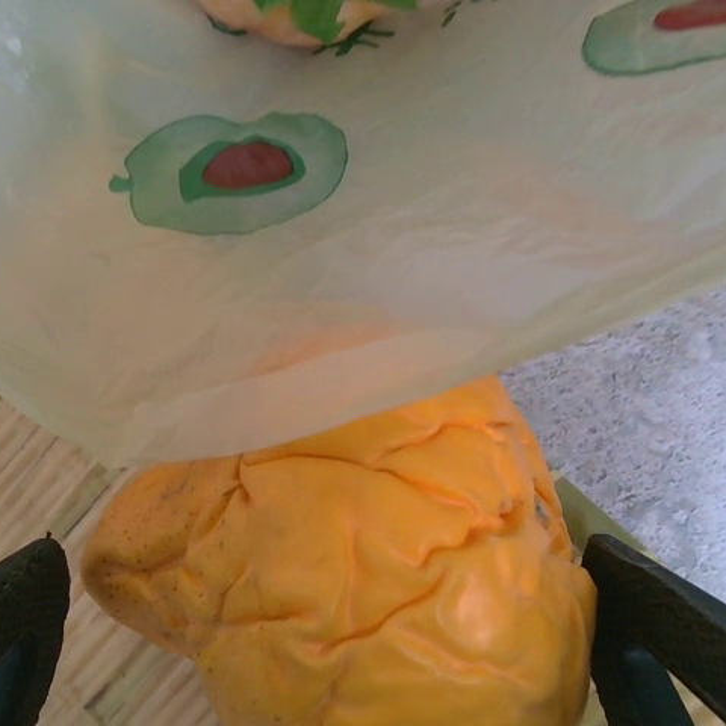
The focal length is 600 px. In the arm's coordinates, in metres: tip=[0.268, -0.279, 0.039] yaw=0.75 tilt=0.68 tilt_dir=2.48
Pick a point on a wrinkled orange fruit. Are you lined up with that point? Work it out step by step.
Wrinkled orange fruit: at (347, 575)
Spot straight below the gripper: (322, 569)
Gap right in the image ~ 0.007 m
Gap up in the image ~ 0.004 m
Image right, in the arm's axes = (cos(yaw), sin(yaw)) = (cos(0.75), sin(0.75)) = (0.732, 0.682)
Image up, in the arm's axes = (-sin(yaw), cos(yaw)) = (-0.682, 0.732)
Move = gap right * image right + gap up * image up = 0.007 * (0.732, 0.682) + 0.004 * (-0.682, 0.732) = (0.002, 0.008) m
Goal = tip + move = (0.268, -0.279) + (0.002, 0.008) = (0.270, -0.271) m
Distance to move = sqrt(0.002**2 + 0.008**2) = 0.008 m
Lined up (within 0.02 m)? 0.008 < 0.02, so yes
